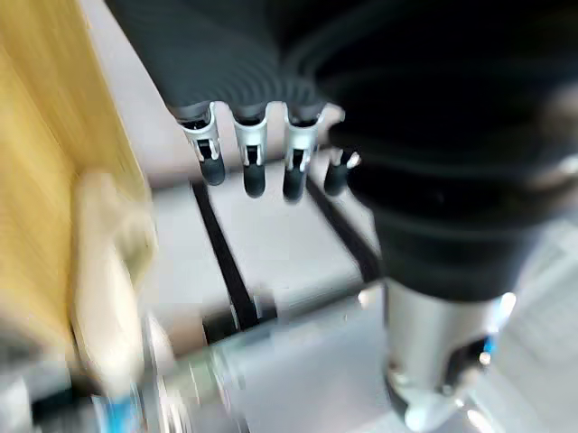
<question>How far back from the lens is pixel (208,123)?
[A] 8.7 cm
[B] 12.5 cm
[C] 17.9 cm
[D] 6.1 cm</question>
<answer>B</answer>
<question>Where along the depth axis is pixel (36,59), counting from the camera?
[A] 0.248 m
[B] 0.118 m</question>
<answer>A</answer>
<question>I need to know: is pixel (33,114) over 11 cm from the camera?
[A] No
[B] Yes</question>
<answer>B</answer>
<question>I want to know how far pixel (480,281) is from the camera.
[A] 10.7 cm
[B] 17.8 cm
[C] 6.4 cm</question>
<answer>C</answer>
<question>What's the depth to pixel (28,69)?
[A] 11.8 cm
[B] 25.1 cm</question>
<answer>B</answer>
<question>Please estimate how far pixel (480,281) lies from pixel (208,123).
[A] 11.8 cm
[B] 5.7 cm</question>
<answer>A</answer>
